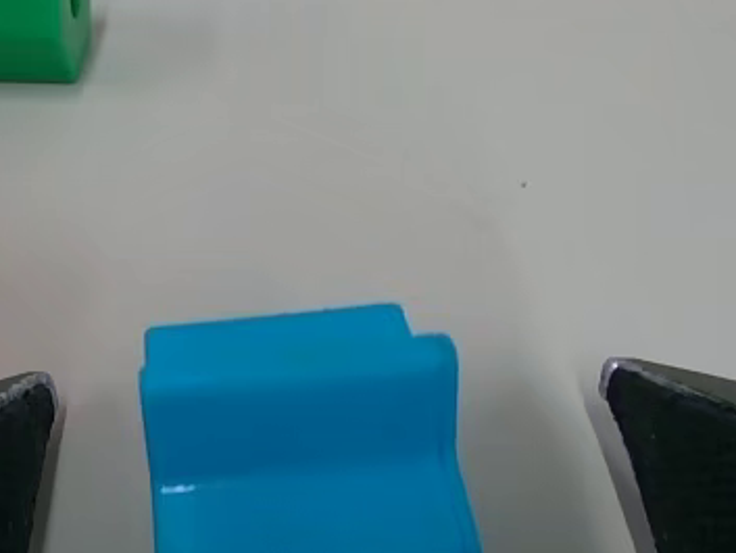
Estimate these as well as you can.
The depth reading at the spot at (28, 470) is nine centimetres.
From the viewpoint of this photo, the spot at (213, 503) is eight centimetres away.
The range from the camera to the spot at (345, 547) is eight centimetres.
